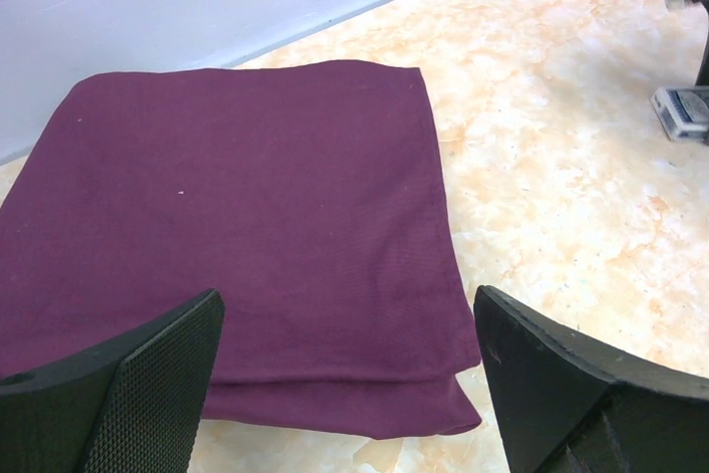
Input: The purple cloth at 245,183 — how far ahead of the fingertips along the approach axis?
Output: 20 cm
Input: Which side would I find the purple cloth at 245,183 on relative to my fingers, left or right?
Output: left
